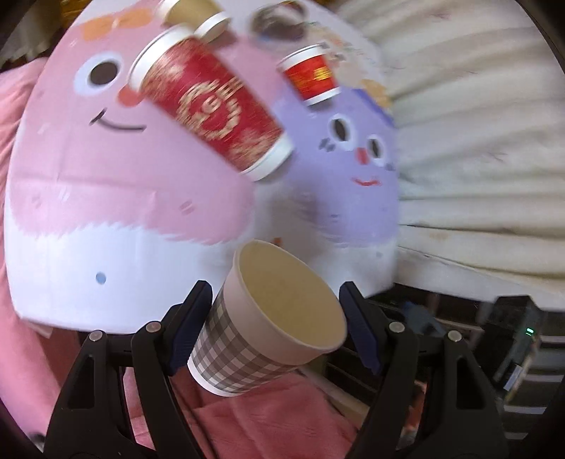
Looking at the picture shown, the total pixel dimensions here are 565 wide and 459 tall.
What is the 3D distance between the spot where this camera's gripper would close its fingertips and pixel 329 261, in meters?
0.207

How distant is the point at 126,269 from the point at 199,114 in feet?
0.554

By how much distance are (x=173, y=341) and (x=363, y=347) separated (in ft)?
0.241

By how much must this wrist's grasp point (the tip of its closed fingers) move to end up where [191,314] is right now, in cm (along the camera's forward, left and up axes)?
(-4.9, 3.6, -0.4)

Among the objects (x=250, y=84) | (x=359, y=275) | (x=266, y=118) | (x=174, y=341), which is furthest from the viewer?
(x=359, y=275)

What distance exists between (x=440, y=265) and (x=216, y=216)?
0.423 metres

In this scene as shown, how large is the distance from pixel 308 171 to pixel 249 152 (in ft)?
0.421

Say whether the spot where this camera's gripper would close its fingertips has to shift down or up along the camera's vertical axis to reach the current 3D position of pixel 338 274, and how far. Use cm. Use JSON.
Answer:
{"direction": "down", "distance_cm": 4.6}

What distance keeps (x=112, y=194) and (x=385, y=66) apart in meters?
0.683

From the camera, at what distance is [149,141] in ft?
0.625

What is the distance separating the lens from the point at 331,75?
240mm

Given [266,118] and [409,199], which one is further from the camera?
[409,199]

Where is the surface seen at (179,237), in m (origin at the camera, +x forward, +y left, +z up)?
(0.213, 0.103, -0.015)

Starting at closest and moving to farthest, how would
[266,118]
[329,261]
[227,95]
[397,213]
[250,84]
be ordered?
[227,95] < [266,118] < [250,84] < [329,261] < [397,213]

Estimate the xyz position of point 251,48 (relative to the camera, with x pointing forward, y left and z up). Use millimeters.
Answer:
(243, 38, 259)

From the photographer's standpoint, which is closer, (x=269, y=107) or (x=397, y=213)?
(x=269, y=107)

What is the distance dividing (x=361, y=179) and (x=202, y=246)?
283mm

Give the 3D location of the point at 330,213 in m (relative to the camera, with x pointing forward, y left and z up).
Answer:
(0.318, -0.080, 0.015)

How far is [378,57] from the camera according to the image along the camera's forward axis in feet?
1.396

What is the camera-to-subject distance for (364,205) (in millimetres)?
360

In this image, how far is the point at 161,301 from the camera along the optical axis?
0.663ft

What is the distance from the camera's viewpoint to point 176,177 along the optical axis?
209mm

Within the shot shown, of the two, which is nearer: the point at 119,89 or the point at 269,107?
the point at 119,89

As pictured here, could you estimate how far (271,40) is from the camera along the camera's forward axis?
0.830ft

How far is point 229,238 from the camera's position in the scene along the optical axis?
0.792ft

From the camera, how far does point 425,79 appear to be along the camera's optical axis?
1.124 feet

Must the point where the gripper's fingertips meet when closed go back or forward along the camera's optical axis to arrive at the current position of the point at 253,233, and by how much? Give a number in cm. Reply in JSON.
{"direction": "forward", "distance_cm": 12.6}
